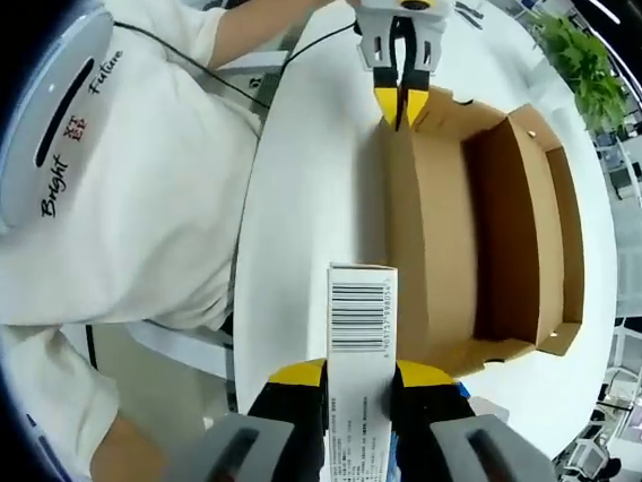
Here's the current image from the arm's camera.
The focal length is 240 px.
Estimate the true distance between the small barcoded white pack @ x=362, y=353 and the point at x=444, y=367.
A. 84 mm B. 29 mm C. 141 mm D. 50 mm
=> C
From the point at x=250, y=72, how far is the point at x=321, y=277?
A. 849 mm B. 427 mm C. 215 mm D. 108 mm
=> B
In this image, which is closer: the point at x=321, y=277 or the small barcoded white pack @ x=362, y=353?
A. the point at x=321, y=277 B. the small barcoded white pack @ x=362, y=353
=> B
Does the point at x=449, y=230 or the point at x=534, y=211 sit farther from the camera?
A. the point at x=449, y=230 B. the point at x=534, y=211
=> A
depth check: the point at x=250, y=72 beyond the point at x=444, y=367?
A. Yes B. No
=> A
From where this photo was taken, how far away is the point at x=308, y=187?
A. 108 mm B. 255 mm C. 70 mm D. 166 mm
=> B
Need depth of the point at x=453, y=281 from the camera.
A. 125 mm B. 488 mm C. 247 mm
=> C
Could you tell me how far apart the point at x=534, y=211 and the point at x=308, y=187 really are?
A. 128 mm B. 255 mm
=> B
